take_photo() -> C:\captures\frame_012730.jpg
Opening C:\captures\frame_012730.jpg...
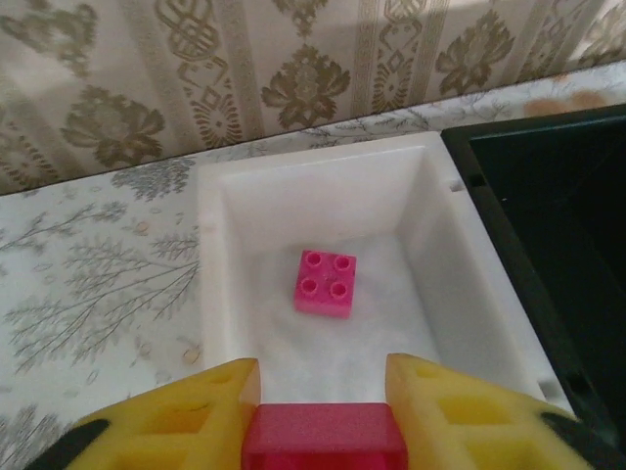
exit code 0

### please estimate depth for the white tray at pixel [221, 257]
159 mm

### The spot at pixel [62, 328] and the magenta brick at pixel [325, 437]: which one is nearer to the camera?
The magenta brick at pixel [325, 437]

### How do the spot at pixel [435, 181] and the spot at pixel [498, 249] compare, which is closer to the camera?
The spot at pixel [498, 249]

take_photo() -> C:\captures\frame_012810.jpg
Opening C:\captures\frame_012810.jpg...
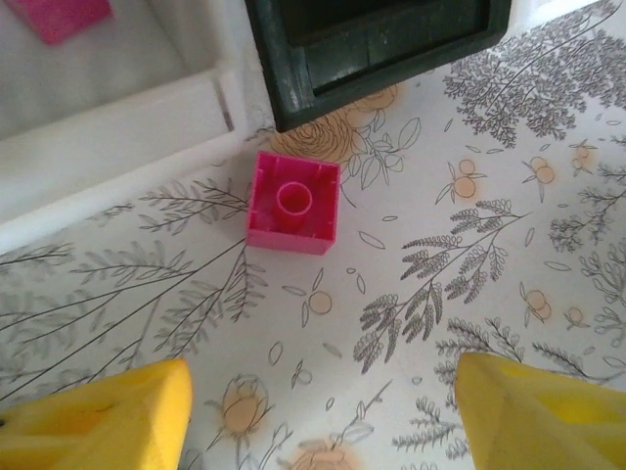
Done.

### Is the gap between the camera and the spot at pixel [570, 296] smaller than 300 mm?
Yep

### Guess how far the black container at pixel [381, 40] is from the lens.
148 mm

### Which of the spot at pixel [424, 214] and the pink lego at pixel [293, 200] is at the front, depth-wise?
The pink lego at pixel [293, 200]

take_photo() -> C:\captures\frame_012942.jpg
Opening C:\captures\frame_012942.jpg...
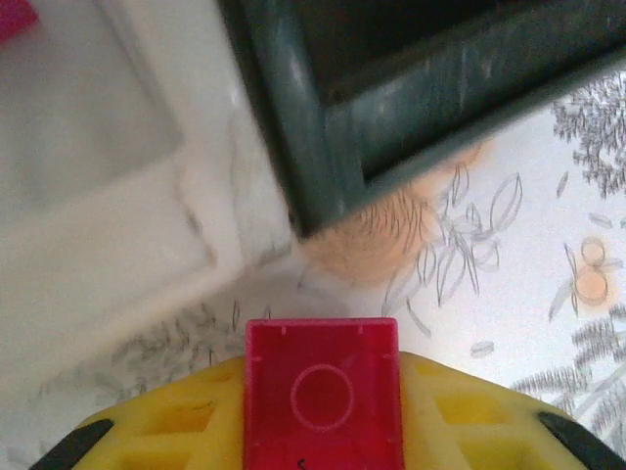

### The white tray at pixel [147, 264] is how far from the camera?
100 mm

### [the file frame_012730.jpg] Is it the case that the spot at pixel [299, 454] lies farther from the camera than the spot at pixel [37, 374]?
Nope

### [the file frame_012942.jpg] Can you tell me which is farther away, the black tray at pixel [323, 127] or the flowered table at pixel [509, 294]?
The flowered table

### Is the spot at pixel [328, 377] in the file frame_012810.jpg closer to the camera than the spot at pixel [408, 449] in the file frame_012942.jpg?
Nope

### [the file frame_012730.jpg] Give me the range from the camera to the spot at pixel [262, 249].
241 mm

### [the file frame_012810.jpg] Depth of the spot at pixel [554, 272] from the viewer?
177 mm

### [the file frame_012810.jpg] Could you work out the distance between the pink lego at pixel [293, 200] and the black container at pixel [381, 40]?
72 mm

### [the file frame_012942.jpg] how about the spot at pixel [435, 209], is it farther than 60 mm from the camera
Yep

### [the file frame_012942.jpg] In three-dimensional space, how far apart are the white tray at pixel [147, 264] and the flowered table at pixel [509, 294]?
104 mm

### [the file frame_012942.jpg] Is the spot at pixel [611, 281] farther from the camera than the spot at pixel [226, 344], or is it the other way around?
The spot at pixel [611, 281]

